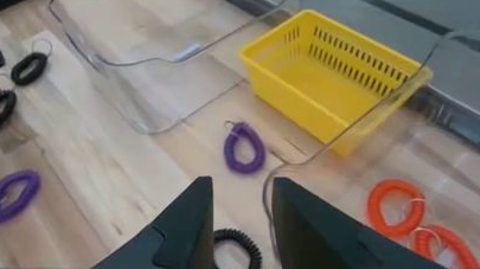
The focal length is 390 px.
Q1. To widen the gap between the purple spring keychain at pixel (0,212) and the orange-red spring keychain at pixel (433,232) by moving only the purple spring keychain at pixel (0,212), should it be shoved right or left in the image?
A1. left

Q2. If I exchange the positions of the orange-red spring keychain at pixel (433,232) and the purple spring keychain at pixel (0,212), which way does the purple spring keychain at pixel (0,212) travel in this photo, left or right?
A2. right

